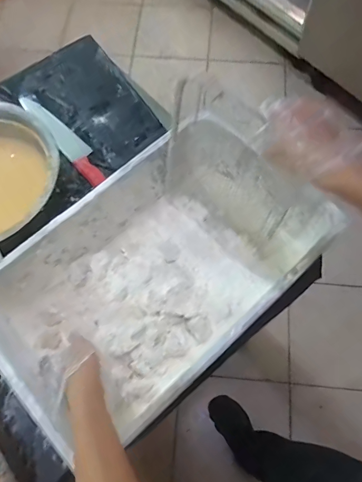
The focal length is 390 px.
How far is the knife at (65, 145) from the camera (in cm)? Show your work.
Edge pixels: (28, 96), (103, 181)
Actual span across the view: about 24.7 cm
Span in the image = sqrt((103 - 28)^2 + (181 - 96)^2) = 113 px
Distance = focal length * actual span / span in the image = 390 * 24.7 / 113 = 85.2 cm
